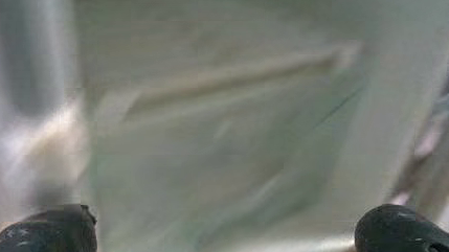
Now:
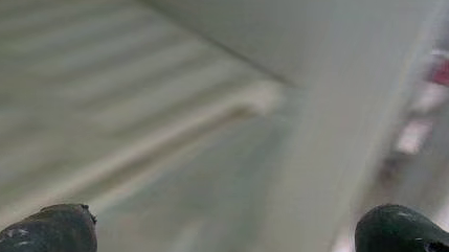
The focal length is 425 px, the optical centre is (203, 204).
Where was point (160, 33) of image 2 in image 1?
[276, 12]
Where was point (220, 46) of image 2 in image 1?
[317, 23]
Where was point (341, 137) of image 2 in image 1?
[401, 95]
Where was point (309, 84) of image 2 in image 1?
[379, 54]
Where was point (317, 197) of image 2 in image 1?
[378, 148]
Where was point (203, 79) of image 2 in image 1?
[306, 38]
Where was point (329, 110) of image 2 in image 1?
[393, 74]
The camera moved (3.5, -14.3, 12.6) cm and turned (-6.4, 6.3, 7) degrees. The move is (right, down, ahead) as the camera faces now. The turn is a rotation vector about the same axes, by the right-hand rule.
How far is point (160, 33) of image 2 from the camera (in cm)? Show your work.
Same point in image 1: (276, 12)
Lens distortion: small
With the camera's turn undone = (276, 12) rotated by (6.4, -6.3, -7) degrees = (204, -51)
Parallax in y = -51 - 33 = -84 px
Pixels from centre = -51 - 204 = -255 px
Depth = (focal length * move down - pixels from centre * move ahead) / parallax = (425 * (-14.3) - (-255) * 12.6) / (-84) = (-6077.5 - (-3213)) / (-84) = -2864.5 / (-84) = 34.1 cm
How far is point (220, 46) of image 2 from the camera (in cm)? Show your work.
Same point in image 1: (317, 23)
Lens distortion: small
With the camera's turn undone = (317, 23) rotated by (6.4, -6.3, -7) degrees = (247, -42)
Parallax in y = -42 - 46 = -88 px
Pixels from centre = -42 - 204 = -246 px
Depth = (focal length * move down - pixels from centre * move ahead) / parallax = (425 * (-14.3) - (-246) * 12.6) / (-88) = (-6077.5 - (-3099.6)) / (-88) = -2977.9 / (-88) = 33.8 cm
